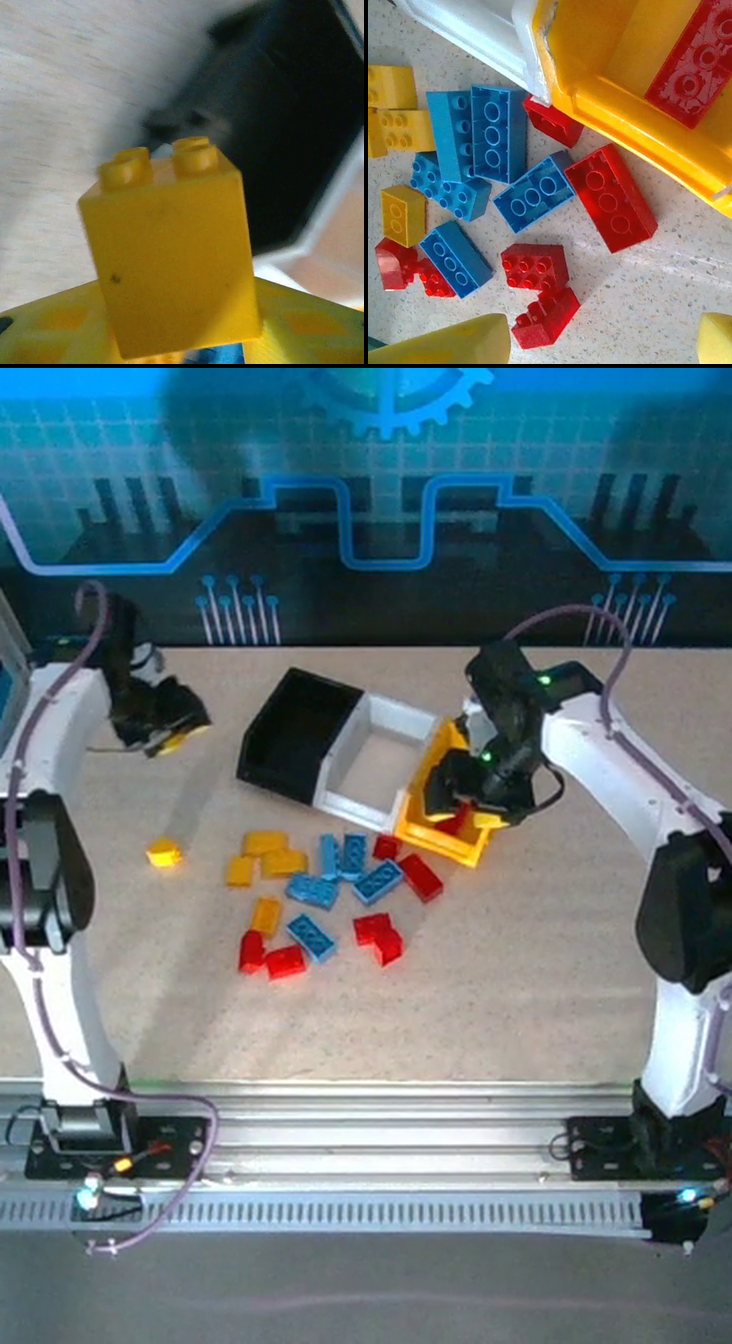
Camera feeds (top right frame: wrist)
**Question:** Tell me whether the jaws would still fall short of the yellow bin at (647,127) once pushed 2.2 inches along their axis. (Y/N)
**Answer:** Y

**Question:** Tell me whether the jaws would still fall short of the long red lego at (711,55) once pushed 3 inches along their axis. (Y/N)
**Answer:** Y

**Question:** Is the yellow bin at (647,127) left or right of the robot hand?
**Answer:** Right

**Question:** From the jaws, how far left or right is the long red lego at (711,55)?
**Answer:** Right: 53 millimeters

